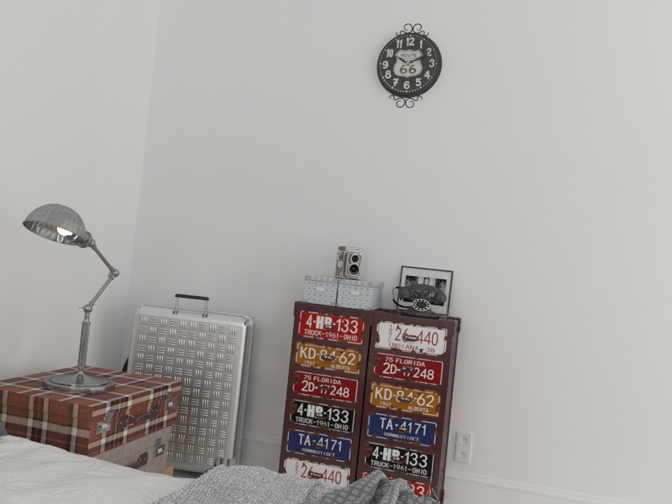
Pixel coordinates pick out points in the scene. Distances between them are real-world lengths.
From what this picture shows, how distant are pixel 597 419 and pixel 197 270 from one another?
212cm

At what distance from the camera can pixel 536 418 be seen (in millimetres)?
3324

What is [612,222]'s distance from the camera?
326cm

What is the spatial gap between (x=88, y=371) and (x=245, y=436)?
3.14 feet

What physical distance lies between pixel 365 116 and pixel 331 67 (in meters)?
0.32

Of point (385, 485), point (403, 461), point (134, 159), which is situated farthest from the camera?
point (134, 159)

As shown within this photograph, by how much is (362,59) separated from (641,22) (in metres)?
1.31

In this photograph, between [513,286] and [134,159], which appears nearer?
[513,286]

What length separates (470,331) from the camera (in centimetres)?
342

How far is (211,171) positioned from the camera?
383cm

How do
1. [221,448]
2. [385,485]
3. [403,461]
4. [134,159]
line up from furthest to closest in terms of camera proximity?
[134,159] > [221,448] > [403,461] > [385,485]

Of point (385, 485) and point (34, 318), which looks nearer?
point (385, 485)

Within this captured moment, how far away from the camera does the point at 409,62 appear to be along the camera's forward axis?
3518 mm

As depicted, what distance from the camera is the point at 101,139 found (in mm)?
3558

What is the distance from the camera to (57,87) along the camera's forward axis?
320 centimetres

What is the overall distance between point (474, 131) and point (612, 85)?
652 mm

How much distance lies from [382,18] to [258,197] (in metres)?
1.11

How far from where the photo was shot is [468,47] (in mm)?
3470

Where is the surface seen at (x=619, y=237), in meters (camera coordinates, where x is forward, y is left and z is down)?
(3.25, -1.29, -0.06)

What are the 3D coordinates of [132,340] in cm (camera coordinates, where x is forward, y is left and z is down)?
(354, 102, 44)

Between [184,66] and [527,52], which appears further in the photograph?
[184,66]

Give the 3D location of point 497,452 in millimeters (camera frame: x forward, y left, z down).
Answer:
(3368, -757, 940)

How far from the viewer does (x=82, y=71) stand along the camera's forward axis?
336cm
